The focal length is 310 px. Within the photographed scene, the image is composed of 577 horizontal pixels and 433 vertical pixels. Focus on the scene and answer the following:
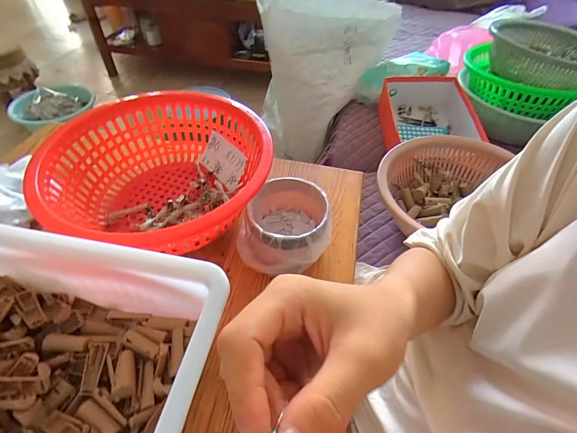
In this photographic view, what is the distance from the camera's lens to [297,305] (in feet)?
0.45

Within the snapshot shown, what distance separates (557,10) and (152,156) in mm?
1587

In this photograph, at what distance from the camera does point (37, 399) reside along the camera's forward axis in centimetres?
30.2

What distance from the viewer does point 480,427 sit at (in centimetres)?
24.1

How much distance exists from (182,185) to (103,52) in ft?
5.80

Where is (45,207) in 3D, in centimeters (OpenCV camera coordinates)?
(-29.3, -1.1, 37.3)

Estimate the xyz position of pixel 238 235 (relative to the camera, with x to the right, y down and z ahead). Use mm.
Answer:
(-76, 29, 474)

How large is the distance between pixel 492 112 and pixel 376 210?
378 mm

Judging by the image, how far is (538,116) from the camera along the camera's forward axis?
712 millimetres

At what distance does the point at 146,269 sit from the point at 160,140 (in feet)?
1.12

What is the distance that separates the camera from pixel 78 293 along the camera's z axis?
38.0cm

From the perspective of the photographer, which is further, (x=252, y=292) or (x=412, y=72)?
(x=412, y=72)

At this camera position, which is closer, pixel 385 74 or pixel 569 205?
pixel 569 205

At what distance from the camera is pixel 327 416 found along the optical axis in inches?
4.41

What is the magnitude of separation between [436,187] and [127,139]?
0.60 metres

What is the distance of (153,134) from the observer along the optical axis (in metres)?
0.57

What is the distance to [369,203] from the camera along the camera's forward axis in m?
0.70

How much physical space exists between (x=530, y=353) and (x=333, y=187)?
1.332 ft

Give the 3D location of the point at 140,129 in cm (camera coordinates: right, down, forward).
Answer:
(-26.6, -15.7, 55.7)

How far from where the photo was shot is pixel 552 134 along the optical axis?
22.9 centimetres

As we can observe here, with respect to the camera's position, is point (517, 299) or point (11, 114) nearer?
point (517, 299)

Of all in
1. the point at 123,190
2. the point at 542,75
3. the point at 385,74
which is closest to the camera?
the point at 123,190

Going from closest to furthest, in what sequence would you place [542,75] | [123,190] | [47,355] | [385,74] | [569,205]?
1. [569,205]
2. [47,355]
3. [123,190]
4. [542,75]
5. [385,74]
